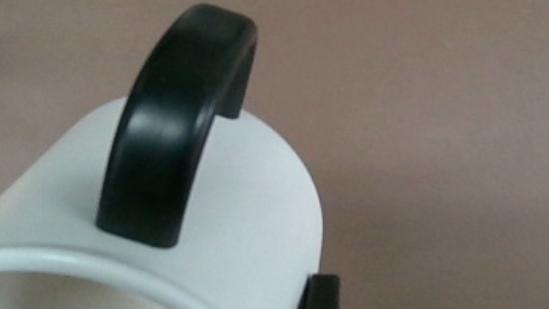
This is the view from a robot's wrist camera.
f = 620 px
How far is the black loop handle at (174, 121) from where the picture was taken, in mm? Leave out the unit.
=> 109
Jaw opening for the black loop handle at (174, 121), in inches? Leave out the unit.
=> 0.6
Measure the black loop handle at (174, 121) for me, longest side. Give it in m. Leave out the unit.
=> 0.050
